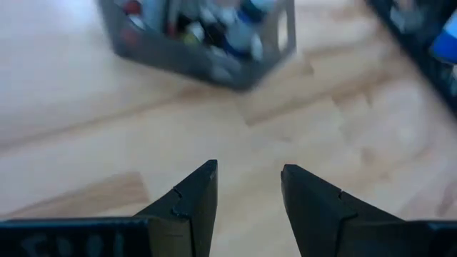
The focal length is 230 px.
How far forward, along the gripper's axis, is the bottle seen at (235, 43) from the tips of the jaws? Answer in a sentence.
The forward distance from the fingertips along the gripper's axis to the bottle seen at (235, 43) is 19.6 centimeters.
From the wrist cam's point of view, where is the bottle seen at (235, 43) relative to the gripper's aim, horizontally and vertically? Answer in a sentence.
The gripper is lined up with the bottle seen at (235, 43) once it moves 0.4 centimeters to the left and 5.9 centimeters up.
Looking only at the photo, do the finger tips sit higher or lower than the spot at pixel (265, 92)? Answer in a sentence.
The finger tips are lower in the photo.
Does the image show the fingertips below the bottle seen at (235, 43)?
Yes.
